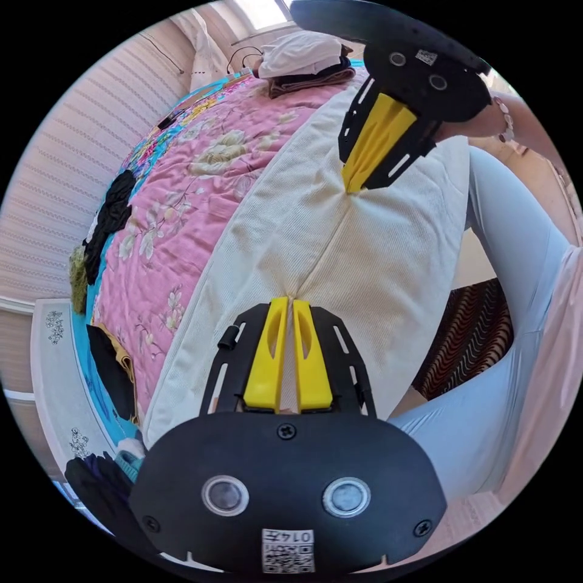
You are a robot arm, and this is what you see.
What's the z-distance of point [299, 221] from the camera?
Point [299, 221] sits about 21.8 cm away.
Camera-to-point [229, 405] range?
Roughly 5.8 cm.
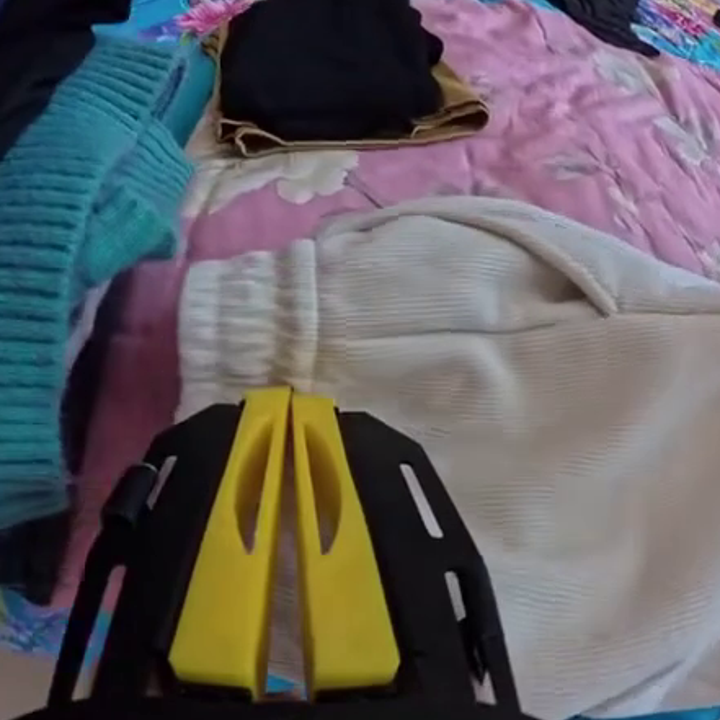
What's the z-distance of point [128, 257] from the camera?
Point [128, 257] sits about 17.7 cm away.
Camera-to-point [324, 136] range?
Roughly 38.6 cm.
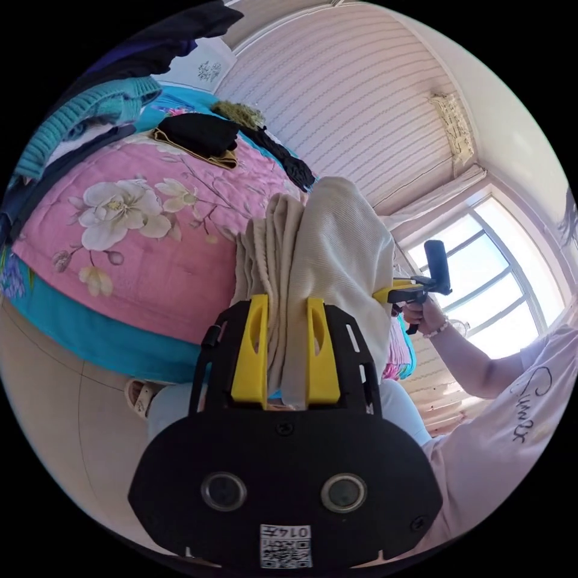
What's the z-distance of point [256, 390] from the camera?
Point [256, 390] sits about 6.3 cm away.
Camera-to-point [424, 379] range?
Roughly 152.1 cm.
